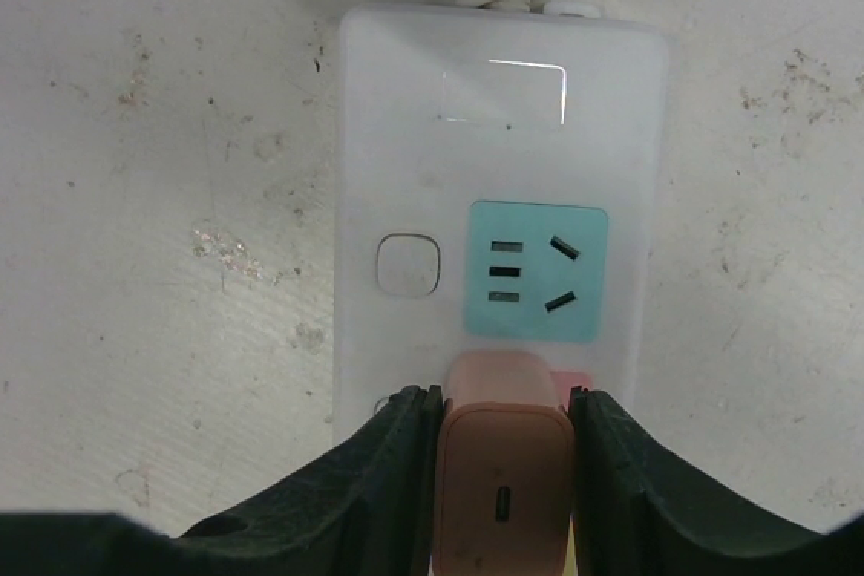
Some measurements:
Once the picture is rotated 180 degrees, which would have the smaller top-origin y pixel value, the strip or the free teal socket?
the free teal socket

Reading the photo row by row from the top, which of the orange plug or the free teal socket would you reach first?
the free teal socket

